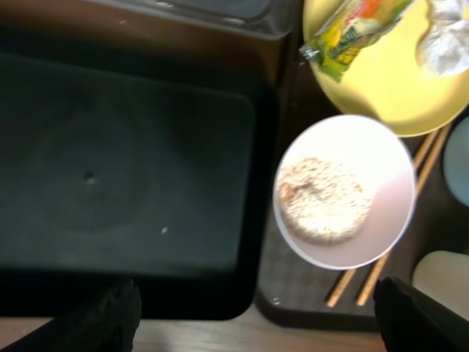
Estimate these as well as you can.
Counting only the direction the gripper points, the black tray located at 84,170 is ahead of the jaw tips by 0.152 m.
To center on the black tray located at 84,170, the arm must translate left.
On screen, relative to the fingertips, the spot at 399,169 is higher.
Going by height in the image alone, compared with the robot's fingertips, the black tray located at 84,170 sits higher.
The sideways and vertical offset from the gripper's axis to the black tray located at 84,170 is 0.131 m left and 0.030 m down.
